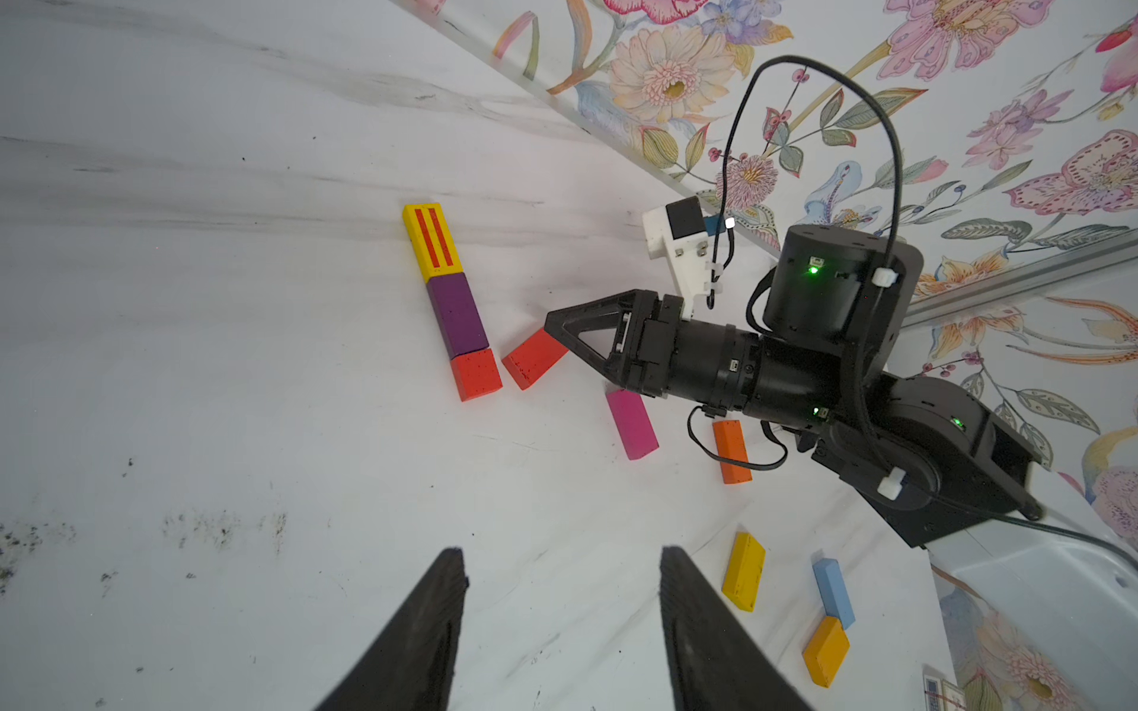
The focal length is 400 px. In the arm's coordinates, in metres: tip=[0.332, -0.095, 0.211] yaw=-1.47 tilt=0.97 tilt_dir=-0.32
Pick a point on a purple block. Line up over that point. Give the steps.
Purple block: pixel (452, 300)
Going straight down, the gripper lands at: (404, 539)
Offset right in the image ≈ 0.010 m
Offset up in the image ≈ 0.155 m
Image right, in the arm's axes = (cos(yaw), sin(yaw)) = (cos(-1.47), sin(-1.47)) = (0.101, -0.995)
Image up, in the arm's axes = (-sin(yaw), cos(yaw)) = (0.995, 0.101)
Move = offset right * image right + offset up * image up = 0.010 * (0.101, -0.995) + 0.155 * (0.995, 0.101) = (0.155, 0.006) m
New position = tip + move = (0.332, -0.095) + (0.155, 0.006) = (0.487, -0.089) m
Distance to move = sqrt(0.155^2 + 0.006^2) = 0.155 m
Already lined up (within 0.02 m)? 0.155 >= 0.02, so no
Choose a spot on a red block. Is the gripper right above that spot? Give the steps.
Red block: pixel (476, 366)
Going straight down, the gripper lands at: (404, 539)
Offset right in the image ≈ 0.032 m
Offset up in the image ≈ 0.109 m
Image right, in the arm's axes = (cos(yaw), sin(yaw)) = (cos(-1.47), sin(-1.47)) = (0.101, -0.995)
Image up, in the arm's axes = (-sin(yaw), cos(yaw)) = (0.995, 0.101)
Move = offset right * image right + offset up * image up = 0.032 * (0.101, -0.995) + 0.109 * (0.995, 0.101) = (0.112, -0.021) m
New position = tip + move = (0.332, -0.095) + (0.112, -0.021) = (0.444, -0.116) m
Distance to move = sqrt(0.112^2 + (-0.021)^2) = 0.114 m
Lined up (within 0.02 m)? 0.114 >= 0.02, so no
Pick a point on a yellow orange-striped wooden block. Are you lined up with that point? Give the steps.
Yellow orange-striped wooden block: pixel (424, 220)
Going straight down, the gripper lands at: (404, 539)
Offset right in the image ≈ -0.018 m (measured parallel to the ground, though from here the point appears right of the landing spot)
Offset up in the image ≈ 0.212 m
Image right, in the arm's axes = (cos(yaw), sin(yaw)) = (cos(-1.47), sin(-1.47)) = (0.101, -0.995)
Image up, in the arm's axes = (-sin(yaw), cos(yaw)) = (0.995, 0.101)
Move = offset right * image right + offset up * image up = -0.018 * (0.101, -0.995) + 0.212 * (0.995, 0.101) = (0.209, 0.039) m
New position = tip + move = (0.332, -0.095) + (0.209, 0.039) = (0.541, -0.056) m
Distance to move = sqrt(0.209^2 + 0.039^2) = 0.213 m
Lined up (within 0.02 m)? 0.213 >= 0.02, so no
